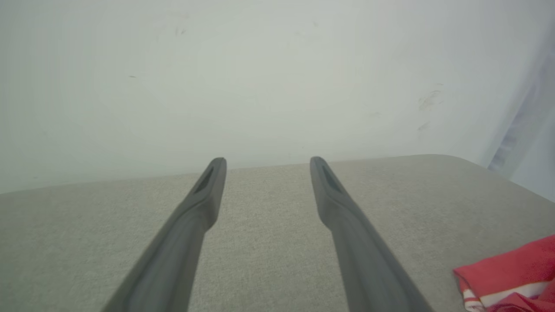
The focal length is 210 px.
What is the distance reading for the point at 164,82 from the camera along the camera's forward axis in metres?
0.475

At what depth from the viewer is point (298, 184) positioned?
38.6 centimetres

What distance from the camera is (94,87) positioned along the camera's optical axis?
44.6 cm

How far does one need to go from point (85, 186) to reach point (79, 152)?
0.617 feet

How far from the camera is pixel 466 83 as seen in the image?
688 millimetres

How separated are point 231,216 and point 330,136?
16.89 inches

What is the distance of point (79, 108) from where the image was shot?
1.492 ft

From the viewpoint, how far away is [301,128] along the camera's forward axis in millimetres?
604

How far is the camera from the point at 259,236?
0.269 meters

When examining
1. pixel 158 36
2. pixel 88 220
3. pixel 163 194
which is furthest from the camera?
pixel 158 36

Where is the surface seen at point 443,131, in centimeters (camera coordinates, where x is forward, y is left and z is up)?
(75.1, -60.3, 6.1)

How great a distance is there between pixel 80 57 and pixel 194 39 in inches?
9.15

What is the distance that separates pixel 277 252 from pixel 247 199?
111 millimetres

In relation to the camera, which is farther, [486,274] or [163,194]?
[163,194]

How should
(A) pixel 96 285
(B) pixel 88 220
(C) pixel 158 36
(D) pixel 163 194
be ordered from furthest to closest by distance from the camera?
(C) pixel 158 36, (D) pixel 163 194, (B) pixel 88 220, (A) pixel 96 285

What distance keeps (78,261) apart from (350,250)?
305 mm

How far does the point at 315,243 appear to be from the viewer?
0.863 ft

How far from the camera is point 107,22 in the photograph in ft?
1.332

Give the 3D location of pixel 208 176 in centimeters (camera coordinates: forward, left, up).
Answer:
(8.8, 2.8, -1.1)

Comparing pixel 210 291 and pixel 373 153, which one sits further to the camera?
pixel 373 153

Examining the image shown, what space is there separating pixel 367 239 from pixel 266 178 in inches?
13.57

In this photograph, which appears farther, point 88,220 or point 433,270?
point 88,220

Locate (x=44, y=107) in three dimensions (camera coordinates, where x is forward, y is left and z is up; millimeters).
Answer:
(437, 504, 90)
